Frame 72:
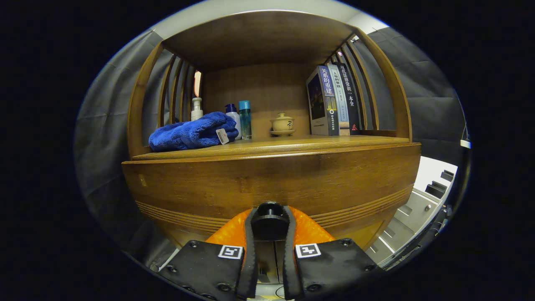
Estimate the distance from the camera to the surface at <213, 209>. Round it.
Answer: 6 inches.
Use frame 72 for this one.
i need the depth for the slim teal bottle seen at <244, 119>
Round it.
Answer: 18 inches.
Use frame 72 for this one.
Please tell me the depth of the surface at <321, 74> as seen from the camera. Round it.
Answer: 13 inches.
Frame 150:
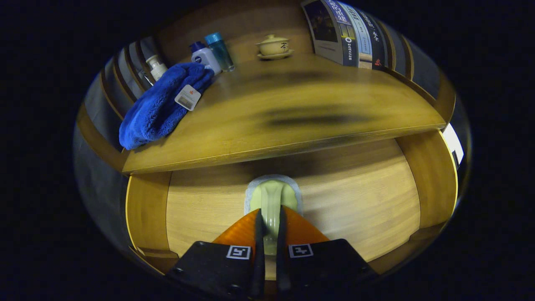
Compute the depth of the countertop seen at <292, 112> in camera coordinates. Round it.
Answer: 5 inches.
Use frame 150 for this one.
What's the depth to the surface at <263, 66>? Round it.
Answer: 9 inches.
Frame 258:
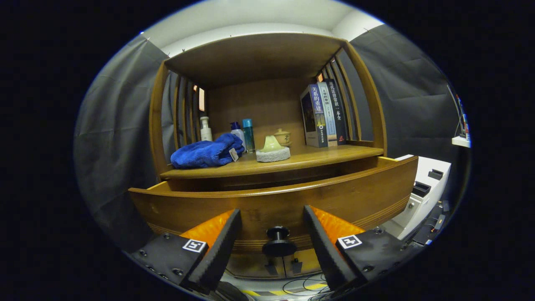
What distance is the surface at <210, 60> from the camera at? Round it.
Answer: 13 inches.
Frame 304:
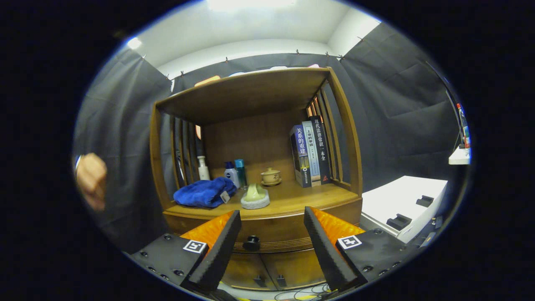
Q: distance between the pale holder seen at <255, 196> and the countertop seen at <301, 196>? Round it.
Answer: 5 inches.
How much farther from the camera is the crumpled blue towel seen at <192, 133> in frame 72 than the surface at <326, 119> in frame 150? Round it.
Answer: 4 inches.
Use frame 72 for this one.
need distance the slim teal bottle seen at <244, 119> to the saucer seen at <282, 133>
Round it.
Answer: 6 inches.
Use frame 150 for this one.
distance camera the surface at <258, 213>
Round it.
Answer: 5 inches.
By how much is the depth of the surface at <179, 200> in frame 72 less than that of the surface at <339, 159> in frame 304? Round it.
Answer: 9 inches.
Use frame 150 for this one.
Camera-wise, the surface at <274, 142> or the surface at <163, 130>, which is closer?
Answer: The surface at <274, 142>.
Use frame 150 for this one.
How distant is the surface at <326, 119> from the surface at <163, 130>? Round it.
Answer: 8 inches.
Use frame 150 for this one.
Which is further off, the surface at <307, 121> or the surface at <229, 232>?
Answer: The surface at <307, 121>.
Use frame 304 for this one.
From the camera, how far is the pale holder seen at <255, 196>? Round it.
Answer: 13 inches.
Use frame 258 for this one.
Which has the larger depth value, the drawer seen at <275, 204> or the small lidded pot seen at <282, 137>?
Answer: The small lidded pot.
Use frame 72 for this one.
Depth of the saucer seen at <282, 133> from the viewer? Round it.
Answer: 18 inches.
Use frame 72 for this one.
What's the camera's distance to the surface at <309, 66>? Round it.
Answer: 19 inches.
